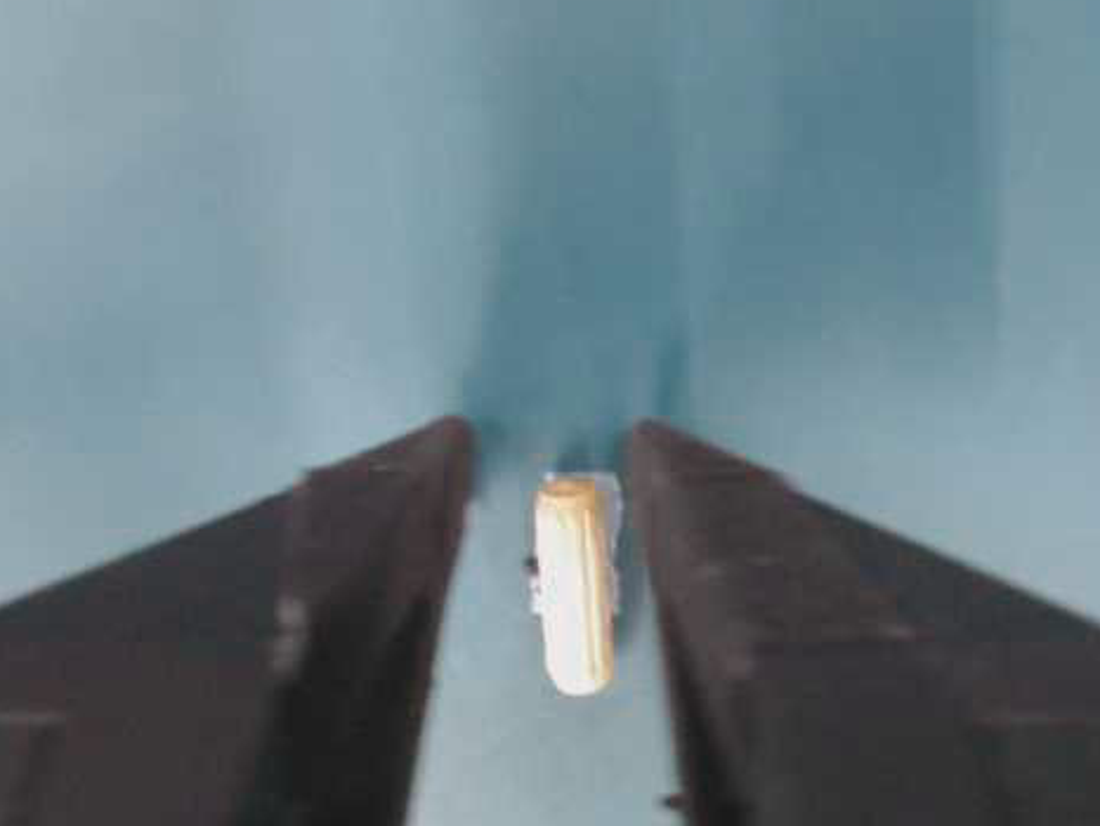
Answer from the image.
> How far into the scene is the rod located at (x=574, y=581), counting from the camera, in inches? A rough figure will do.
6 in.
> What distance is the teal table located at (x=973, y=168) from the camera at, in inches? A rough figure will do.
6 in.
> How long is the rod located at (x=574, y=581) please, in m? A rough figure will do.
0.02 m.
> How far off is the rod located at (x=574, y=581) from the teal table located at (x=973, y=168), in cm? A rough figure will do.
5 cm.
